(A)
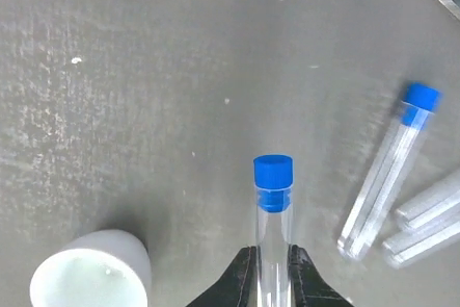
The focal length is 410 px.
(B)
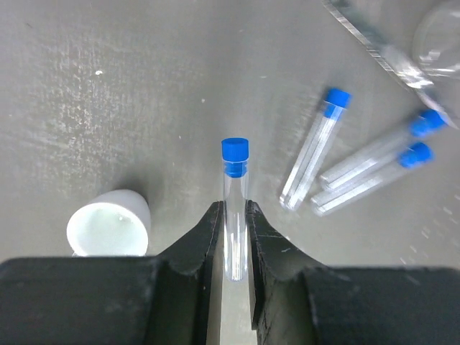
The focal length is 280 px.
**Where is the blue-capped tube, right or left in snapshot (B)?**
right

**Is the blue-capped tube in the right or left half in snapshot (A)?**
right

